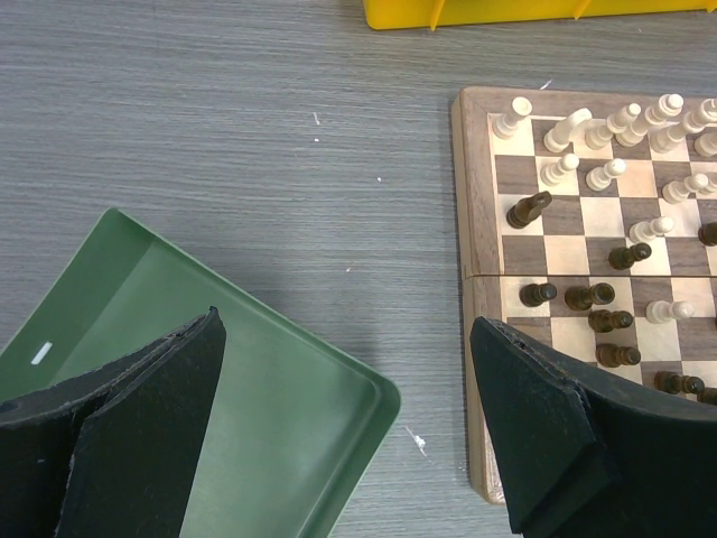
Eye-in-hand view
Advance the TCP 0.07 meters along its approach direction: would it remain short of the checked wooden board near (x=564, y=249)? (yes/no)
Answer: yes
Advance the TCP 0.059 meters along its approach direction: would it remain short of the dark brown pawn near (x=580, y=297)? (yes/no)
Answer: yes
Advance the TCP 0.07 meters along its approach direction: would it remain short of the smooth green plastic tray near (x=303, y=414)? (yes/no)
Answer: no
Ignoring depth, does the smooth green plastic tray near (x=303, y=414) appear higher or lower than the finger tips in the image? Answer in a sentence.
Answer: In the image, the smooth green plastic tray near (x=303, y=414) appears lower than the finger tips.
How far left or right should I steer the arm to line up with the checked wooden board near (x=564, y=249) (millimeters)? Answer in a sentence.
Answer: Lining my fingers up with the checked wooden board near (x=564, y=249) takes a sideways move of 146 millimeters right.
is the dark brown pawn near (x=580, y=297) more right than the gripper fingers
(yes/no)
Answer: yes
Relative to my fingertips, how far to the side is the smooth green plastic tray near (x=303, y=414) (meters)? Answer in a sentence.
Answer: Relative to the jaws, the side-to-side position of the smooth green plastic tray near (x=303, y=414) is 0.034 meters left.
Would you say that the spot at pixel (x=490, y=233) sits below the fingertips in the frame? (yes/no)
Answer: No.
